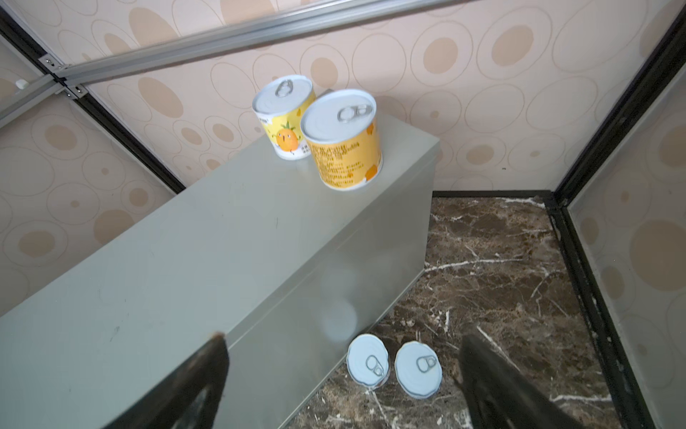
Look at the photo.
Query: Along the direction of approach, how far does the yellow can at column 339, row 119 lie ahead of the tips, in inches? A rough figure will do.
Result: 7 inches
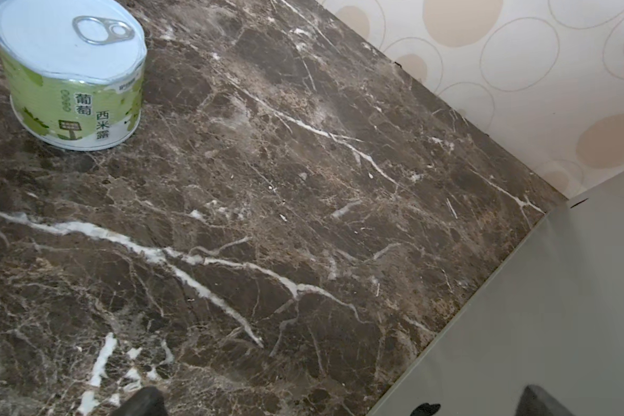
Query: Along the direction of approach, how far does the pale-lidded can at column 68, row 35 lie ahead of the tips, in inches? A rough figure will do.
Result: 7 inches
